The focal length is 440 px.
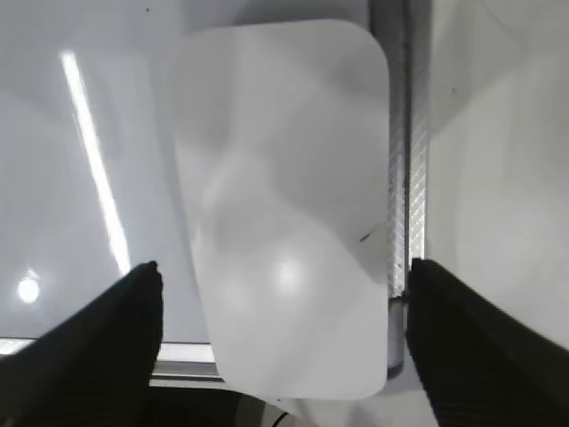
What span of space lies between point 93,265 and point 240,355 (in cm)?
7.7

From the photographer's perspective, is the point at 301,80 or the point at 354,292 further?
the point at 354,292

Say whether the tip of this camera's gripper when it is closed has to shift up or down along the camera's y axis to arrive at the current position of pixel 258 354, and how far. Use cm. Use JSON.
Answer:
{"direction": "down", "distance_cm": 3.0}

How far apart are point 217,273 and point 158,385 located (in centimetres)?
9.8

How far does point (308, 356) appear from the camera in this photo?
0.153 m

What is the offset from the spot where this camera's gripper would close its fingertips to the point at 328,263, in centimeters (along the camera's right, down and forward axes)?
(1.4, -0.5, 1.5)

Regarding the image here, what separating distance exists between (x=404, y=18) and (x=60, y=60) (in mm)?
115

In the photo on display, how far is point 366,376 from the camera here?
15.6cm

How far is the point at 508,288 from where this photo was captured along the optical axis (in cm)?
17.0

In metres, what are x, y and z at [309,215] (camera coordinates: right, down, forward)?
(0.007, 0.006, 0.131)

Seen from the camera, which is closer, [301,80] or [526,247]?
[301,80]

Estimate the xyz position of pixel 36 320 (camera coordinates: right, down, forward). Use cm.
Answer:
(-11.7, 5.8, 20.5)

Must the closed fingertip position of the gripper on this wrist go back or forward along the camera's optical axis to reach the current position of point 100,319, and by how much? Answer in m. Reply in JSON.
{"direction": "back", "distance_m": 0.034}

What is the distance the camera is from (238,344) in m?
0.154

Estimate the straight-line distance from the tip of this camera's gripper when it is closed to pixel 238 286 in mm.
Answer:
28

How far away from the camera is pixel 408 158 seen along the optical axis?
0.481 feet

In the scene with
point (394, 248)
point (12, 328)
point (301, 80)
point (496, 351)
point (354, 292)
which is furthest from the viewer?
point (12, 328)

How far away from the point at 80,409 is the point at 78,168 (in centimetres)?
11.3

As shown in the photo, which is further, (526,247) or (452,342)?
(526,247)

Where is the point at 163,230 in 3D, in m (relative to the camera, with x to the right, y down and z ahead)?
(-0.049, 0.013, 0.175)

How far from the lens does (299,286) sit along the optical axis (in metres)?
0.141

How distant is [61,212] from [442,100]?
150 millimetres

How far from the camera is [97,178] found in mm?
169

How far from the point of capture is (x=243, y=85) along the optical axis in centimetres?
12.3

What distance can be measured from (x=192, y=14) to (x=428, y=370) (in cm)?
12.3

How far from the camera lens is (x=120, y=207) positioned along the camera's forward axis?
17.3cm

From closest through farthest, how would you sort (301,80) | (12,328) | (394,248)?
1. (301,80)
2. (394,248)
3. (12,328)
